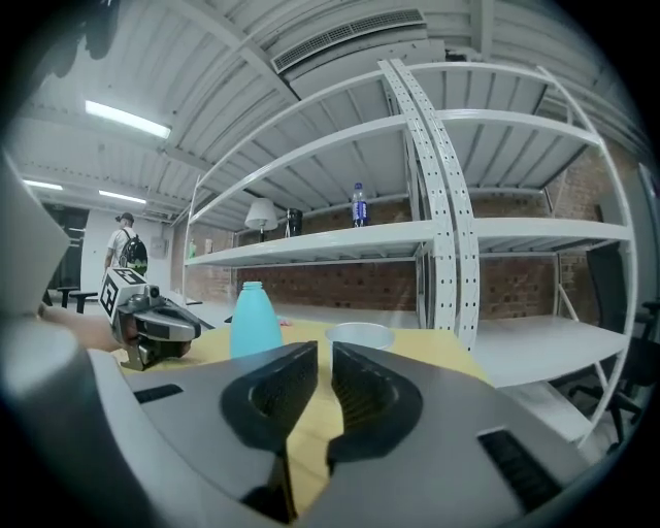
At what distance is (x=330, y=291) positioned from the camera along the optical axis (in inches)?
46.73

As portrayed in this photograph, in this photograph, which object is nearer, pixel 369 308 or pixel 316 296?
pixel 369 308

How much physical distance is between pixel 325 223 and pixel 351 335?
115.3 centimetres

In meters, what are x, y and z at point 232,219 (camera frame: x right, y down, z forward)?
(-0.875, -0.436, 1.310)

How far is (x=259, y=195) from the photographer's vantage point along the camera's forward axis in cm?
95.5

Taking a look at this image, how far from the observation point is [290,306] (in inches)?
48.48

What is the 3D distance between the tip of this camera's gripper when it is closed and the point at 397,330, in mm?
351

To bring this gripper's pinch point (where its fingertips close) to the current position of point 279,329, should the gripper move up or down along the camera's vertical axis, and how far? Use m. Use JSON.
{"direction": "down", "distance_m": 0.038}

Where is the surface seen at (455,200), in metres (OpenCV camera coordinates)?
(0.340, -0.171, 0.324)

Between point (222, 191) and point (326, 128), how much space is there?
4.368ft

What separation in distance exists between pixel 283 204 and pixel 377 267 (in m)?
0.84

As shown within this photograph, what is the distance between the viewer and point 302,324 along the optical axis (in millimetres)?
454

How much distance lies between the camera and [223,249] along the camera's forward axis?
2.00 metres

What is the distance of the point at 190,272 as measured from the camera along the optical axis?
2784mm

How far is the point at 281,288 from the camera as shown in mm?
1444

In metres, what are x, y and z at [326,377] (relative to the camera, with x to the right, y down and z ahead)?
(0.001, 0.165, 0.201)

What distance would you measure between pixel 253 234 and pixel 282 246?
1.32m

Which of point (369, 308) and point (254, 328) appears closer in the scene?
point (254, 328)

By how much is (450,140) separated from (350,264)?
2.980 feet

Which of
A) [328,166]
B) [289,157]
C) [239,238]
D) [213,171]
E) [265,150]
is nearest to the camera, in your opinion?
[289,157]

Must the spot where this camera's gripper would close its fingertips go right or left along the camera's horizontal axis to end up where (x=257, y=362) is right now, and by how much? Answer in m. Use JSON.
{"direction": "left", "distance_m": 0.029}

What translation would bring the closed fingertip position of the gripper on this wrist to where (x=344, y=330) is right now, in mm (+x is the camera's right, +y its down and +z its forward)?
(31, 29, 82)

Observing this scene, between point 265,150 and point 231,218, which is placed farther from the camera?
point 231,218

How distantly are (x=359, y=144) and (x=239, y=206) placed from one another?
0.94 meters

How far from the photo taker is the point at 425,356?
0.751 ft

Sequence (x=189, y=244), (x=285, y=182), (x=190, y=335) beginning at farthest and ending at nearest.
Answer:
(x=189, y=244)
(x=285, y=182)
(x=190, y=335)

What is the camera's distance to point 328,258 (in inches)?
41.34
